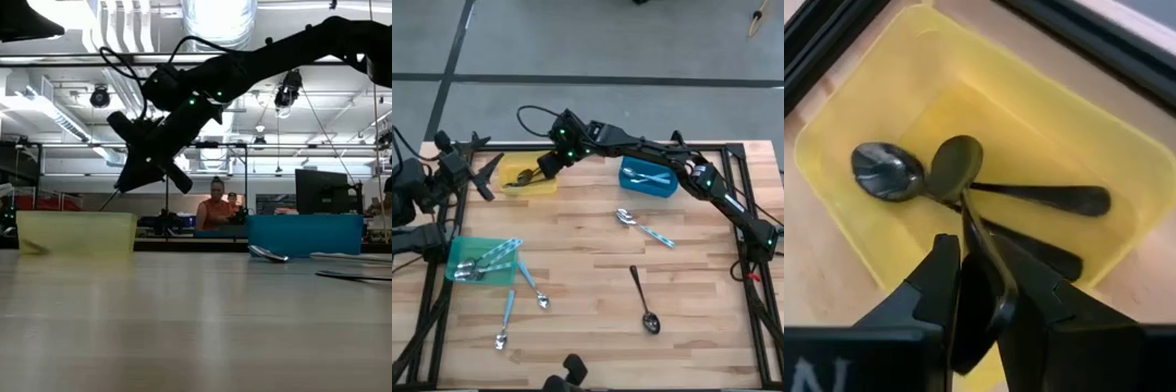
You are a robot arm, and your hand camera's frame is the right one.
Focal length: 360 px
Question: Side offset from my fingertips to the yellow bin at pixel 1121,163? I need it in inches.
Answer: About 3.3 inches to the right.

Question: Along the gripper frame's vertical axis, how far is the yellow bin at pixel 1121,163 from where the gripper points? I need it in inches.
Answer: Jog 0.2 inches up.

